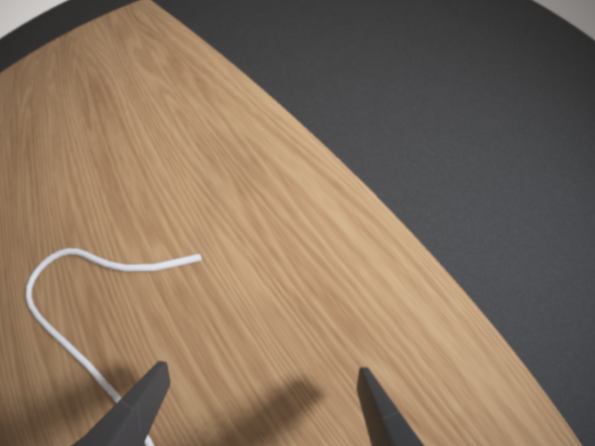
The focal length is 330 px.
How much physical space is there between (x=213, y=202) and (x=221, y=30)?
1783mm

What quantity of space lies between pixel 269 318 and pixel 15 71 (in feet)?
1.789

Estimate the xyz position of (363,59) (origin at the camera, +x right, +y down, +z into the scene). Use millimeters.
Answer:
(312, -762, 1392)

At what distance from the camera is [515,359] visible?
14.5cm

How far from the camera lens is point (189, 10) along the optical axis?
1.813 m

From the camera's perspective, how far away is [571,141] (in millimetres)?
1159

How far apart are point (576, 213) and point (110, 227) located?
4.578 feet

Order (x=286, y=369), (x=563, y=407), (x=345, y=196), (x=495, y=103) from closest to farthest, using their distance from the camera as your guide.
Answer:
(x=286, y=369), (x=345, y=196), (x=563, y=407), (x=495, y=103)

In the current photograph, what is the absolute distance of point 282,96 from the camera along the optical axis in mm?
1225

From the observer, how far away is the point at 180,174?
213mm

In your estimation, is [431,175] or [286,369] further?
[431,175]

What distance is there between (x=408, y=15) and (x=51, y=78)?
6.933ft

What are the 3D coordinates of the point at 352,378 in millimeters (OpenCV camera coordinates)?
(27, 75, 145)

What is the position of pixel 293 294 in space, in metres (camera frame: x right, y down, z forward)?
(-0.002, 0.037, 0.169)

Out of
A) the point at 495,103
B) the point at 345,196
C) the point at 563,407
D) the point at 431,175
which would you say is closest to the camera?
the point at 345,196

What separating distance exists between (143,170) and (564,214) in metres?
1.303

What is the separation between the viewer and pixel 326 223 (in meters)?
0.192

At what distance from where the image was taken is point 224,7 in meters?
1.801

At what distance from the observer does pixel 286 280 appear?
173mm

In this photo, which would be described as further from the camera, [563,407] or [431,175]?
[431,175]

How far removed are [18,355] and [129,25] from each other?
43.9 centimetres

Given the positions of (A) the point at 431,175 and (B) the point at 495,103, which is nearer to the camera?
(A) the point at 431,175

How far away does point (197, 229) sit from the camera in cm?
19.0
